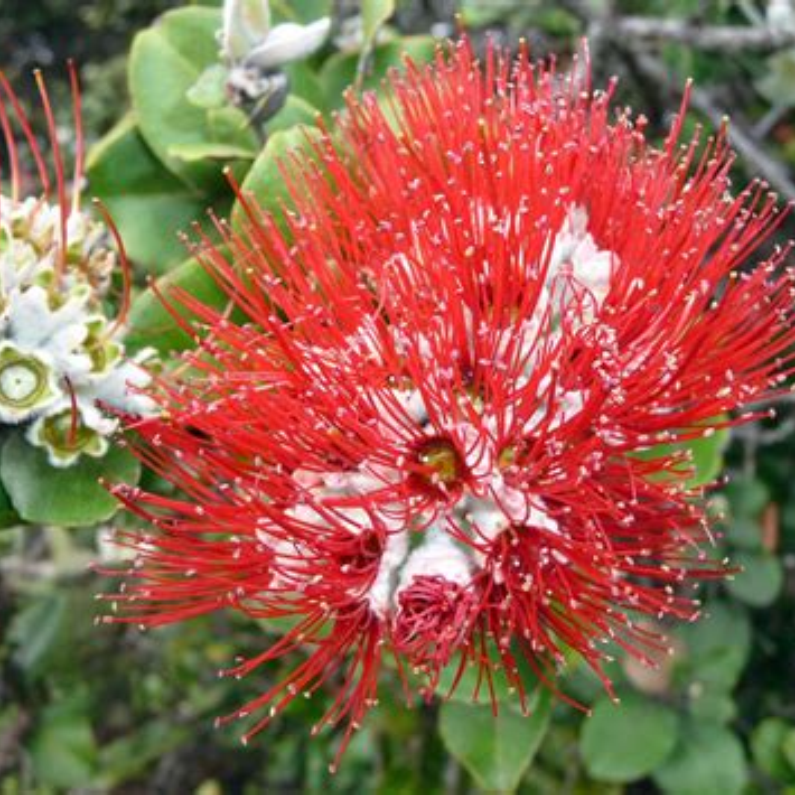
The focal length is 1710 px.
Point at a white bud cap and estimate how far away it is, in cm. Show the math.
Location: (287, 43)
Endpoints: (245, 63), (330, 25)
Size in pixels = sqrt((330 - 245)**2 + (63 - 25)**2) = 93 px
Actual size ~ 1.1 cm
Distance from the camera = focal length * actual size / size in pixels = 1710 * 1.1 / 93 = 20.2 cm
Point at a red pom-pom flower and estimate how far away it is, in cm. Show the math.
Location: (460, 393)
Endpoints: (238, 715), (722, 137)
Size in pixels = sqrt((722 - 238)**2 + (715 - 137)**2) = 754 px
Actual size ~ 8.4 cm
Distance from the camera = focal length * actual size / size in pixels = 1710 * 8.4 / 754 = 19.1 cm
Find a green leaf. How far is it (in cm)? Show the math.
Location: (171, 90)
Endpoints: (166, 14), (198, 186)
Size in pixels = sqrt((198 - 166)**2 + (186 - 14)**2) = 175 px
Actual size ~ 2.3 cm
Distance from the camera = focal length * actual size / size in pixels = 1710 * 2.3 / 175 = 22.5 cm
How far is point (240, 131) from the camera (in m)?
0.219
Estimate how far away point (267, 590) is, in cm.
18.4
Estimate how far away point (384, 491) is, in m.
0.184
